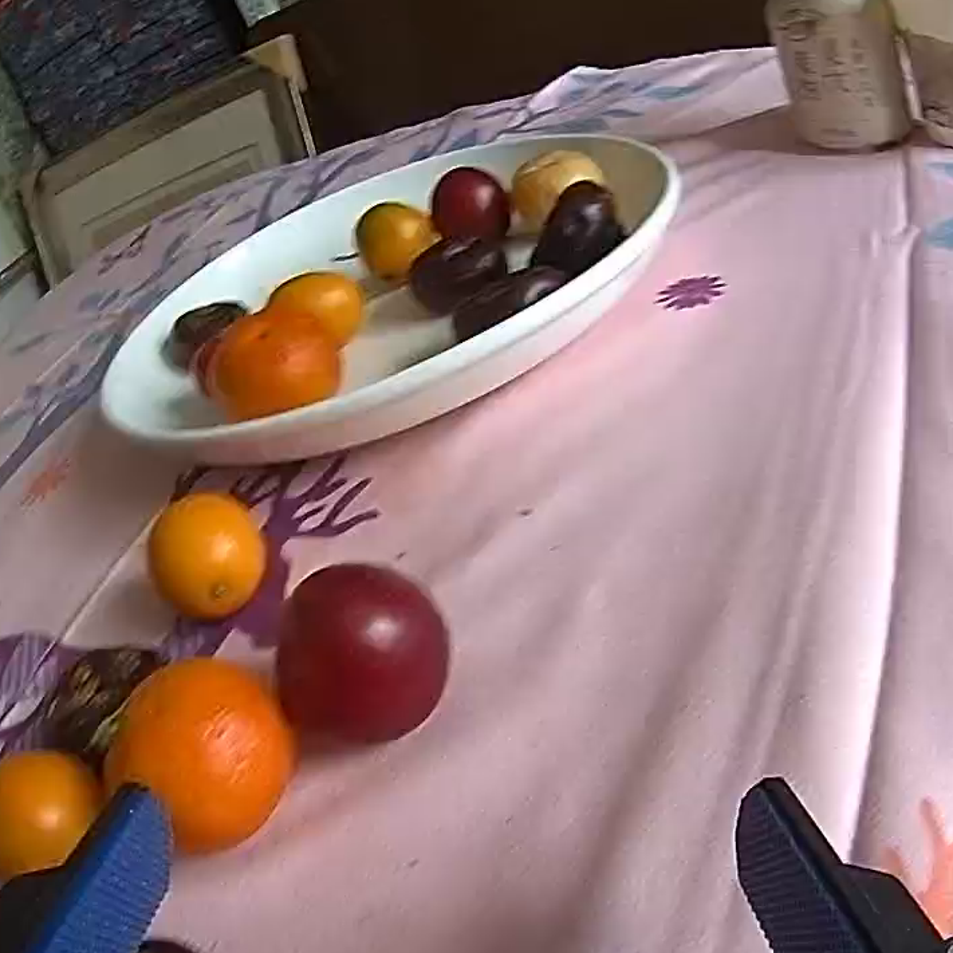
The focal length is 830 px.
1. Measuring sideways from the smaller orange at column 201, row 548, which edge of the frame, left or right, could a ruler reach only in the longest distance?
right
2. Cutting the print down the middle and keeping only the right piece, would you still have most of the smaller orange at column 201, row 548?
no
